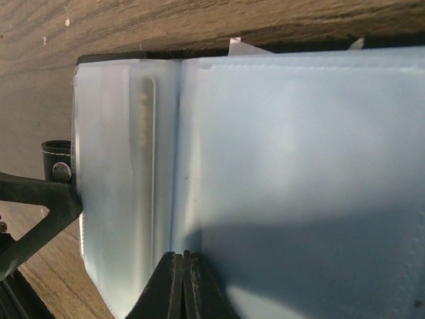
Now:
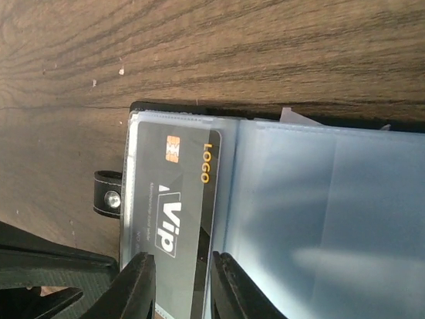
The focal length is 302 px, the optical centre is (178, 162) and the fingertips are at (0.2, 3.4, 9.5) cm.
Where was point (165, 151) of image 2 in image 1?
[104, 110]
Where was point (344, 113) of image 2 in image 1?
[309, 36]
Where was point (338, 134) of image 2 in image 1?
[291, 63]
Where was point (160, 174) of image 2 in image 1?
[102, 137]
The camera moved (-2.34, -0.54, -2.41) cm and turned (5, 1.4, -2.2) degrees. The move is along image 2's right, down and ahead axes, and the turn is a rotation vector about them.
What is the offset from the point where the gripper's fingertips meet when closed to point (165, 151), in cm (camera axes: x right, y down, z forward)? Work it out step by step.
Match in image 1: (104, 110)
Lens distortion: small
Without the rotation = (104, 110) rotated by (-5, -1.4, 2.2) degrees = (99, 134)
Parallax in x = 99 - 165 = -66 px
Pixels from centre = 99 - 178 = -79 px
Depth = (focal length * move right - pixels from centre * move ahead) / parallax = (302 * (-2.34) - (-79) * (-2.41)) / (-66) = (-706.68 - 190.39) / (-66) = -897.07 / (-66) = 13.6 cm
Right of the camera = (x - centre x) * depth / focal length = (165 - 178) * 13.6 / 302 = -0.6 cm
Down from the camera = (y - centre y) * depth / focal length = (151 - 162) * 13.6 / 302 = -0.5 cm
From the fingertips = (right, down, depth) - fingertips = (-0.6, -0.5, 13.6) - (0.2, 3.4, 9.5) = (-0.8, -3.9, 4.1) cm
Between the fingers? no
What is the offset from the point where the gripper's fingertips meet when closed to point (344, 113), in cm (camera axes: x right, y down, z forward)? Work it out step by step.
Match in image 1: (309, 36)
Lens distortion: small
Without the rotation = (309, 36) rotated by (-5, -1.4, 2.2) degrees = (301, 72)
Parallax in x = 301 - 344 = -43 px
Pixels from centre = 301 - 178 = 123 px
Depth = (focal length * move right - pixels from centre * move ahead) / parallax = (302 * (-2.34) - 123 * (-2.41)) / (-43) = (-706.68 - (-296.43)) / (-43) = -410.25 / (-43) = 9.5 cm
Right of the camera = (x - centre x) * depth / focal length = (344 - 178) * 9.5 / 302 = 5.2 cm
Down from the camera = (y - centre y) * depth / focal length = (113 - 162) * 9.5 / 302 = -1.5 cm
From the fingertips = (right, down, depth) - fingertips = (5.2, -1.5, 9.5) - (0.2, 3.4, 9.5) = (5.0, -4.9, 0.0) cm
Between the fingers? no
